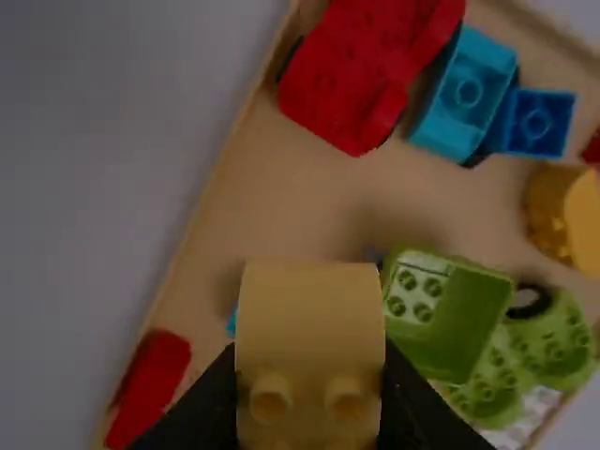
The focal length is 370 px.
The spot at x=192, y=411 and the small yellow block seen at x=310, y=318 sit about 0.031 metres from each other.
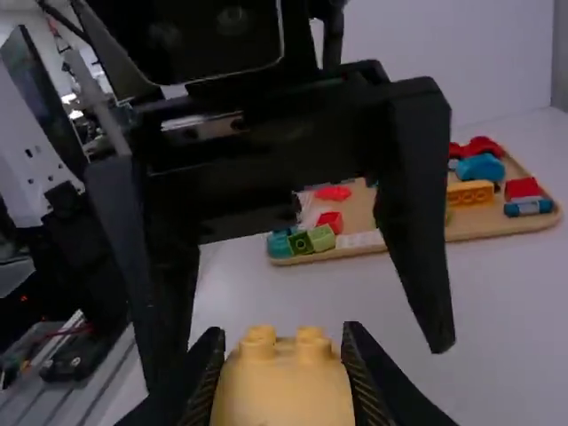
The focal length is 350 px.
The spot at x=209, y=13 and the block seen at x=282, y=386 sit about 0.091 metres from each other.
